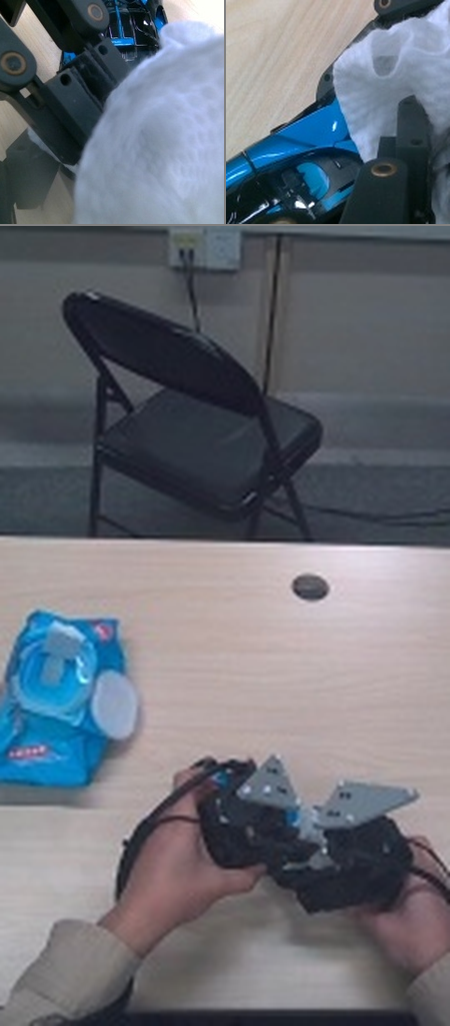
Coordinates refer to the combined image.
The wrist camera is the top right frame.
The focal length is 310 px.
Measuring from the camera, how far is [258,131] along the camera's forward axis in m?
0.141

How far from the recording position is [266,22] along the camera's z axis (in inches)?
6.73

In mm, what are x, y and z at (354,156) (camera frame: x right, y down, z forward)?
(6, 14, 98)

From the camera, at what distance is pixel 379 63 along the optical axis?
88mm

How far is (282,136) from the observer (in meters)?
0.112

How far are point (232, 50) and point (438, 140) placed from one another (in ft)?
0.383

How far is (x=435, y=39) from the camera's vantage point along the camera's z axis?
85 mm

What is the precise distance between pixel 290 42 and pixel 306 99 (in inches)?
1.37

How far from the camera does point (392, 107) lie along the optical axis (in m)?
0.090

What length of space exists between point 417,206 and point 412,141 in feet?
0.048

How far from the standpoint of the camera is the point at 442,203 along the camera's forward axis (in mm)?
82

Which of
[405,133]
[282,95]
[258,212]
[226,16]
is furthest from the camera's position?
[226,16]

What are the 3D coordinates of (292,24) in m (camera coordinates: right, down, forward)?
(-0.023, -0.046, 0.169)

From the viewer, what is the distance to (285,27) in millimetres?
169

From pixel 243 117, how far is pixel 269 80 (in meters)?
0.021

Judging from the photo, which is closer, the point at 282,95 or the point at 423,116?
the point at 423,116

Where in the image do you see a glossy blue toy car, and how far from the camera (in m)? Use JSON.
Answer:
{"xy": [269, 171], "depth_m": 0.107}

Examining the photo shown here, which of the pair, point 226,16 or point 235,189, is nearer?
point 235,189

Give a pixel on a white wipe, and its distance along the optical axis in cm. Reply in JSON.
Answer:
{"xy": [448, 64], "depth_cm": 8.1}
